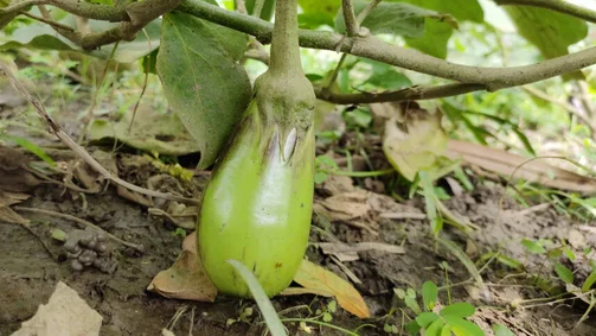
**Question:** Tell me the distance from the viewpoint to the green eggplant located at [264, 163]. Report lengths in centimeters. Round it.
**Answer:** It's roughly 49 centimeters from the lens.

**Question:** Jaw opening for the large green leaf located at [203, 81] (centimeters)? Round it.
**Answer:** The large green leaf located at [203, 81]: about 5 centimeters.

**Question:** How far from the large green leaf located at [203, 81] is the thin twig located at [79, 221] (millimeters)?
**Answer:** My estimate is 135 millimeters.

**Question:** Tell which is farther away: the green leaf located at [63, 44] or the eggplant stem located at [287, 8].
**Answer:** Probably the green leaf.

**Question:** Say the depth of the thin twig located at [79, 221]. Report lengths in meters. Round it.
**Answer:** 0.58 meters.

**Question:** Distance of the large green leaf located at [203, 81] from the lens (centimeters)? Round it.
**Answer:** 53 centimeters.

